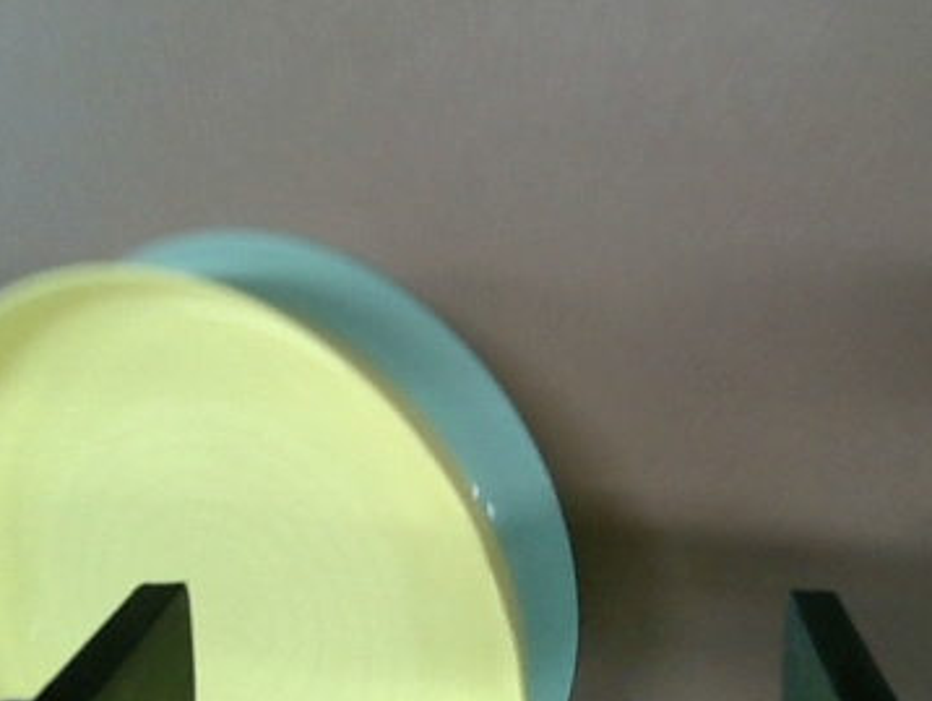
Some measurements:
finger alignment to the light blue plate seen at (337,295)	Left 4.6 cm; up 3.7 cm.
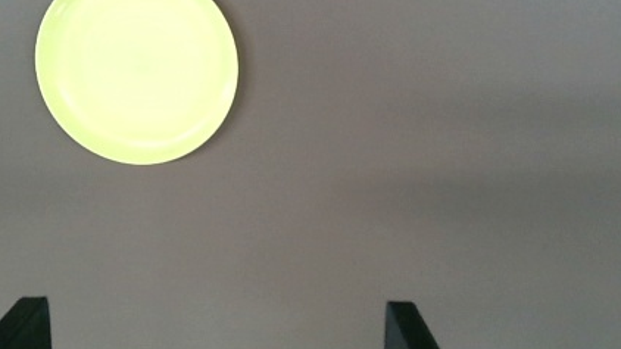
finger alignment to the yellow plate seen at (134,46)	Left 10.2 cm; up 7.4 cm.
